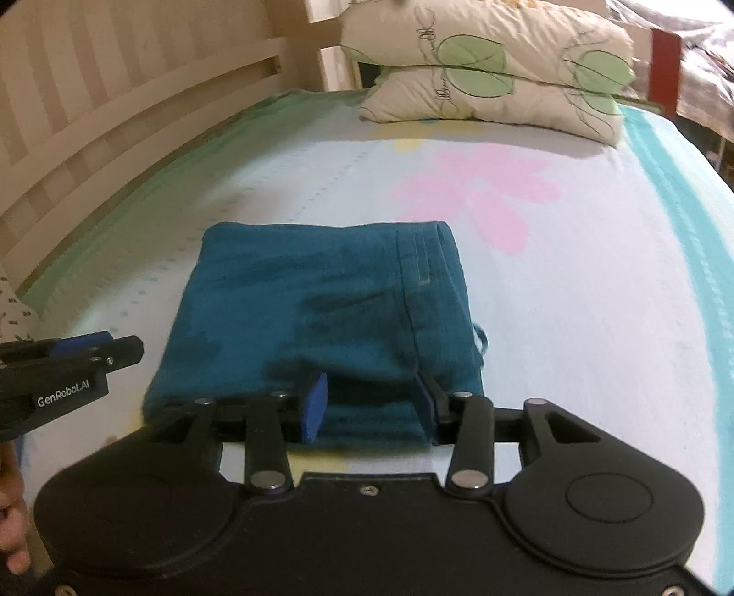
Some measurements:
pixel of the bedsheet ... x=574, y=298
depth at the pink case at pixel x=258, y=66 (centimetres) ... No pink case visible
